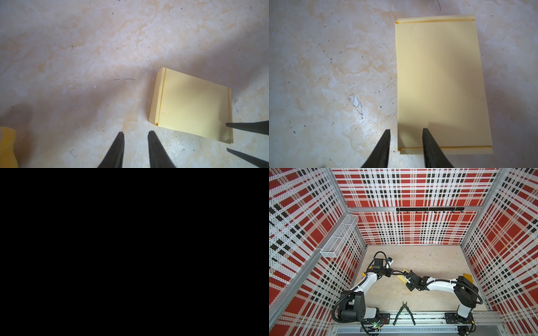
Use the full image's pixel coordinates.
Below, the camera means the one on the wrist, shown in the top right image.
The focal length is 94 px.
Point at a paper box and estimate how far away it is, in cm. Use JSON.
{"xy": [440, 81], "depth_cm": 11.0}
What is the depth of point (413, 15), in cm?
16.8
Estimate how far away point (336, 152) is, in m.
0.142
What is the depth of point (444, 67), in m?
0.112
